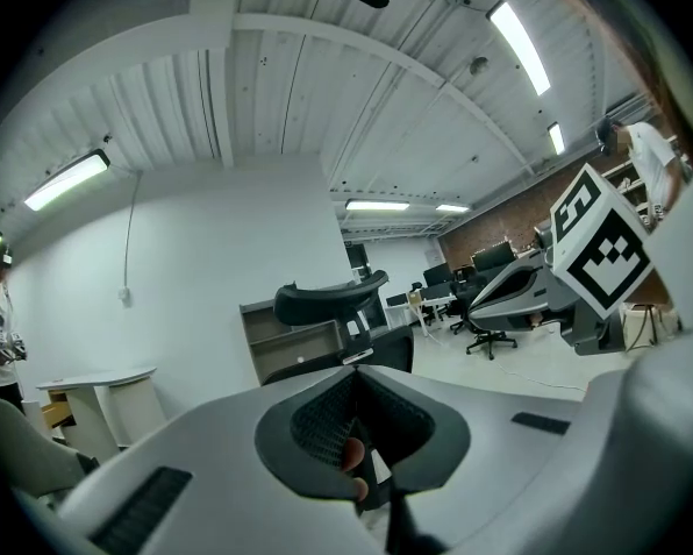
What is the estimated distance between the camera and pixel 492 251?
2.023 metres

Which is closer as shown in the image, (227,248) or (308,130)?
(227,248)

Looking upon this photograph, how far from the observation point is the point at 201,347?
97.7 centimetres

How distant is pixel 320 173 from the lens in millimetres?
1767

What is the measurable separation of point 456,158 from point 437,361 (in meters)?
3.257

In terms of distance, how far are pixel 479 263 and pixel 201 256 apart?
10.740ft

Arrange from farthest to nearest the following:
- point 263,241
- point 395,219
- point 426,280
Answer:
point 395,219 > point 426,280 > point 263,241

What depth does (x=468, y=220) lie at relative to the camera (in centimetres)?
458.4

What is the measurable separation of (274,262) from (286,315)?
3.275 feet

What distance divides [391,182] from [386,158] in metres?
0.608

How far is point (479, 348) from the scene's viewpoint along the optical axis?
1.934 m

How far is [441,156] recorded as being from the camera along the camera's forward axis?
2268 millimetres

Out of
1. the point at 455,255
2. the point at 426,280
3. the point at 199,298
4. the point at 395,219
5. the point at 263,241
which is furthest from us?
the point at 455,255

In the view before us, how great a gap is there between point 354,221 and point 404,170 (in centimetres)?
148.5

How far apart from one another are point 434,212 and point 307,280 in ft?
13.713

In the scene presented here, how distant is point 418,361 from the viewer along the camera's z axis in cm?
233.0

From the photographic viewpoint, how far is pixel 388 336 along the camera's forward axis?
0.520m

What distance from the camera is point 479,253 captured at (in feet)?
7.264

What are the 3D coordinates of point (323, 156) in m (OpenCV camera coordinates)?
(-0.290, -1.483, 1.917)

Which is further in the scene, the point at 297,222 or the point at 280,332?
the point at 297,222

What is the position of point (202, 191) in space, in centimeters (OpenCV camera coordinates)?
(-127.4, -76.7, 123.8)

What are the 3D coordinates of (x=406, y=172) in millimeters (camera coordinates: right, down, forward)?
(966, -1740, 2566)

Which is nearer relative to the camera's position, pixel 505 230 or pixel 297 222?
pixel 297 222
